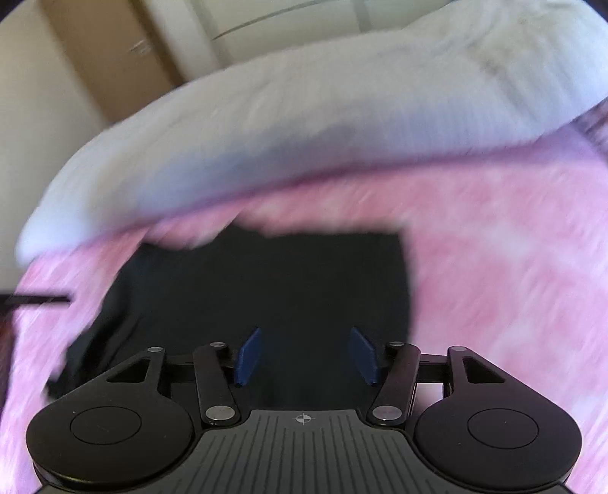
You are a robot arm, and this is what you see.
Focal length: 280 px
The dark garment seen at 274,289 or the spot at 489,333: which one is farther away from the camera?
The dark garment seen at 274,289 is farther.
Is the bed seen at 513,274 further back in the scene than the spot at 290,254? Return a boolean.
false
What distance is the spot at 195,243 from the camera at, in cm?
Its depth is about 38.5 centimeters.
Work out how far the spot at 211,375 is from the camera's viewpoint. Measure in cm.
Maybe 7.6 centimeters.
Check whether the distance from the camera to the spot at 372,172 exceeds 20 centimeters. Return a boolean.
true
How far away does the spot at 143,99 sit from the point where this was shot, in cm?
The depth is 153.8 centimeters.
